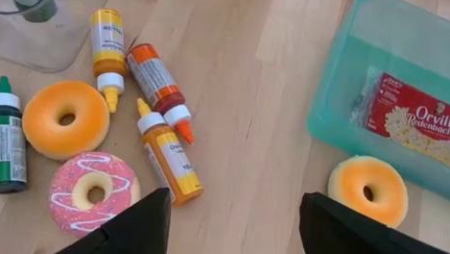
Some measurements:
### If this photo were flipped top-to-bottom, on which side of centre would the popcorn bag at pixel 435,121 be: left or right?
right

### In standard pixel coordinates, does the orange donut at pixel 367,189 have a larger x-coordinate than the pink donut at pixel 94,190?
yes

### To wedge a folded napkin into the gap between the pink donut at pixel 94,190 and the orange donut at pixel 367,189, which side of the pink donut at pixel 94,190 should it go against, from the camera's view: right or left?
right

